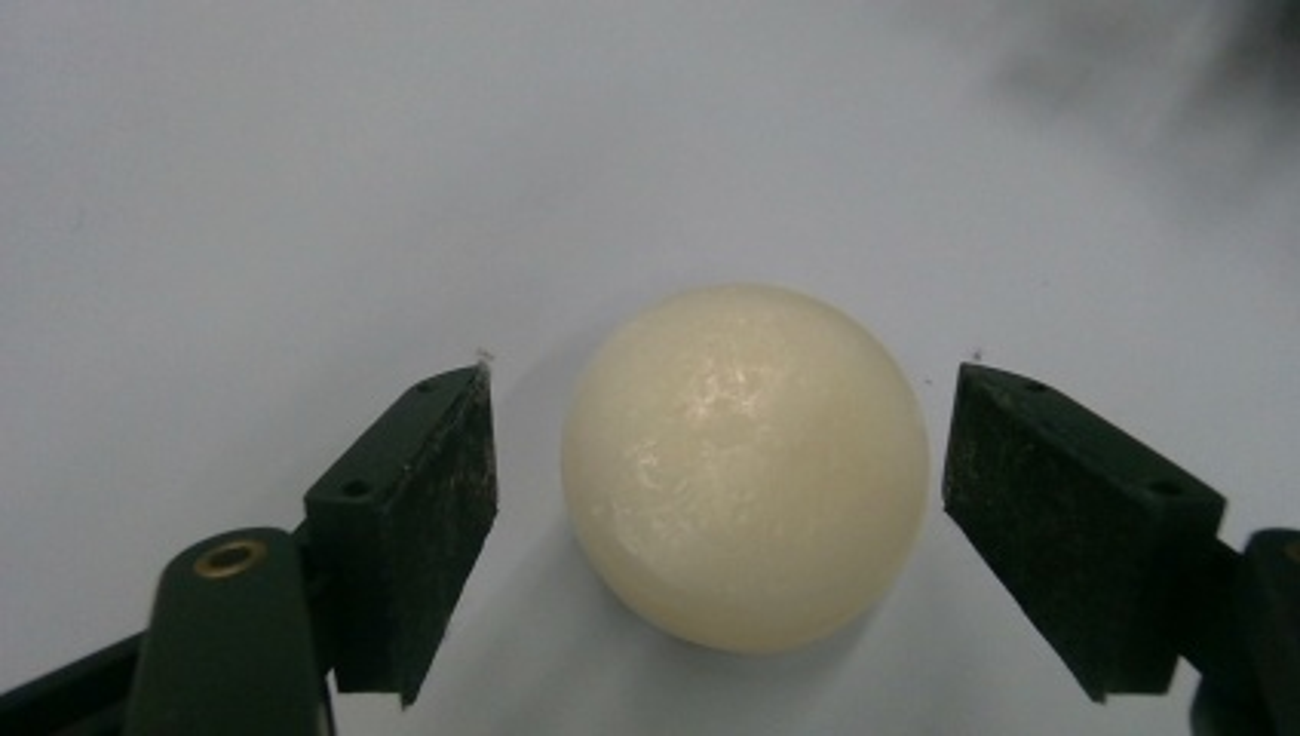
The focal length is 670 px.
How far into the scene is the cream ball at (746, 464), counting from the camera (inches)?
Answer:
4.4 inches
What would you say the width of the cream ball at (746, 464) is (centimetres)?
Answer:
6.1 centimetres
